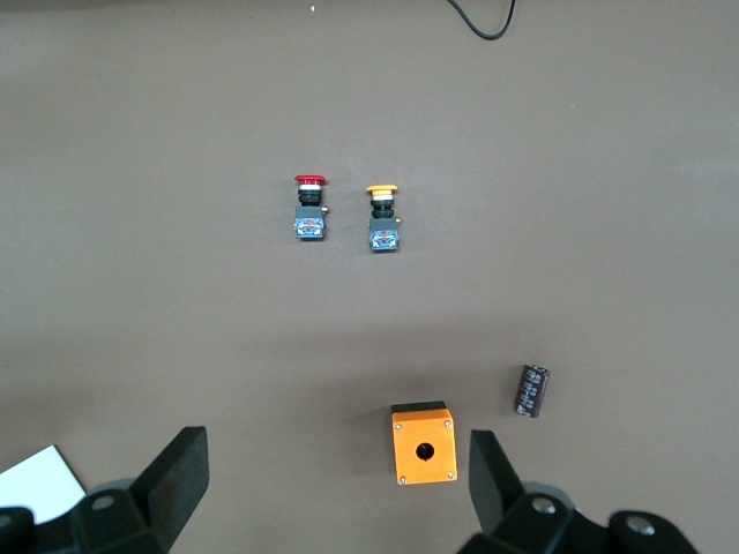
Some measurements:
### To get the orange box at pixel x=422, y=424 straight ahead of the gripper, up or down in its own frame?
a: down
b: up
a

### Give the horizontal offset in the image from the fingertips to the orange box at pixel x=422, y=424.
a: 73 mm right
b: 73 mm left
a

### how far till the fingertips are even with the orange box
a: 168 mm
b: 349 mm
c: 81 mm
b

